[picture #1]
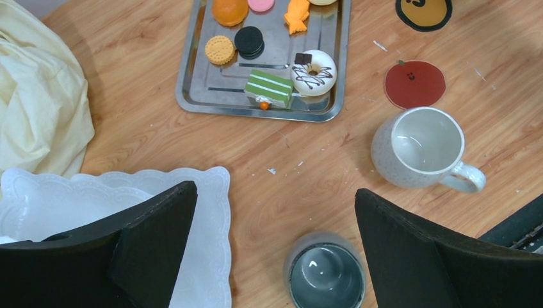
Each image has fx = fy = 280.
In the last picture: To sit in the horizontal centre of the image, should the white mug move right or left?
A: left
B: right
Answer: A
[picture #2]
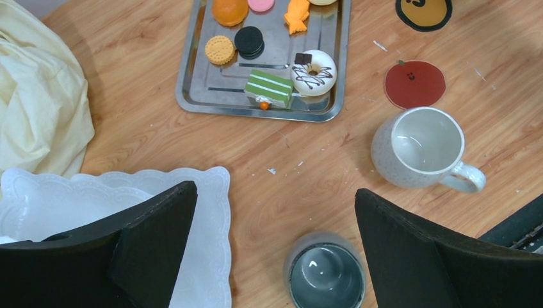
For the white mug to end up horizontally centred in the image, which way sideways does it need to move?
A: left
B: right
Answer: A
